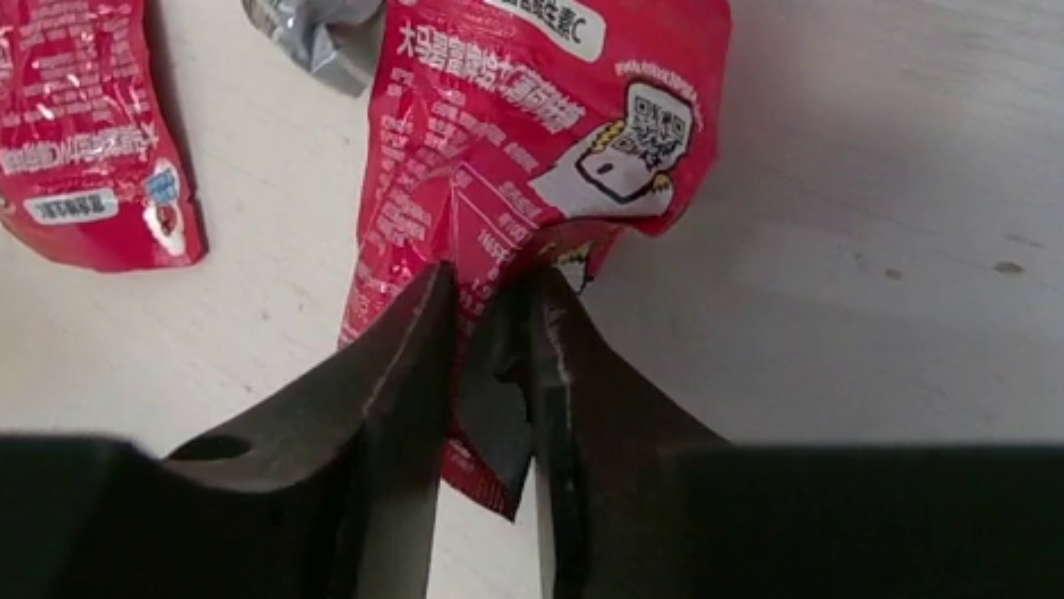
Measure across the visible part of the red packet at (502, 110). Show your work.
Physical size ~ 5.3 cm
Opposite edges: (371, 101), (715, 126)
Size in the image = sqrt((715 - 371)**2 + (126 - 101)**2) = 345 px
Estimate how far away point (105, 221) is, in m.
0.231
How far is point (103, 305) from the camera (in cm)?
26.2
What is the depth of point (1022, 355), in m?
0.119
